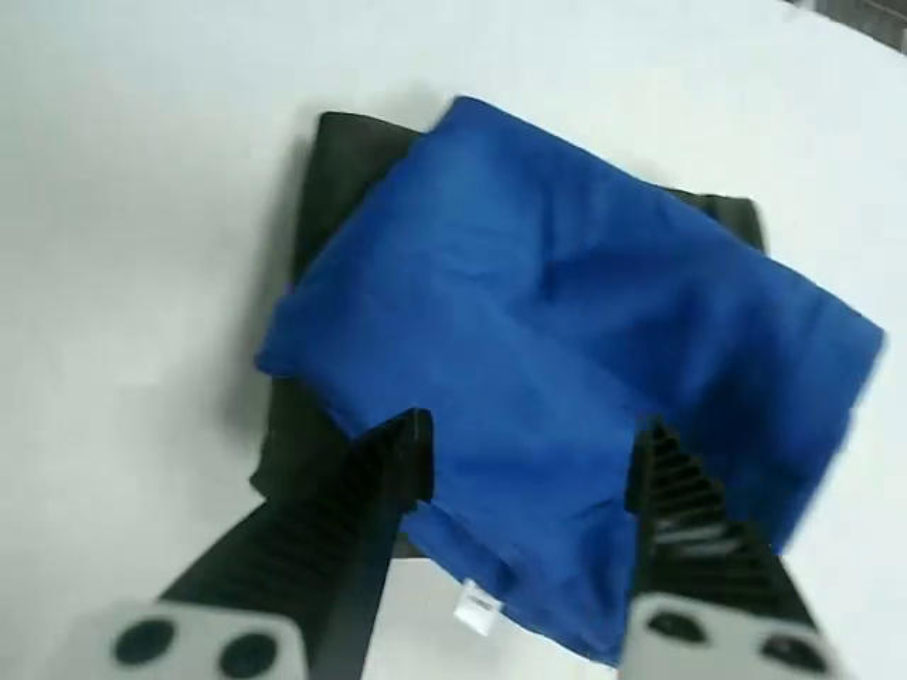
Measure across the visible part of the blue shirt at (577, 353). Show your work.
True size ≈ 14.3 cm
Opposite edges: (441, 564), (678, 199)
Size in the image = √((678 - 441)² + (564 - 199)²) = 435 px
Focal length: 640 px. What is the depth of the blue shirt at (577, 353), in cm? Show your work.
Distance = focal length · true size / size in the image = 640 · 14.3 / 435 = 21.0 cm
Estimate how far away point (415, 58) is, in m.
0.251
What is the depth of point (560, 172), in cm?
21.9
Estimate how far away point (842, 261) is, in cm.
29.3
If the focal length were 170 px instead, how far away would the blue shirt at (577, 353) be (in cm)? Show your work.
Distance = focal length · true size / size in the image = 170 · 14.3 / 435 = 5.6 cm
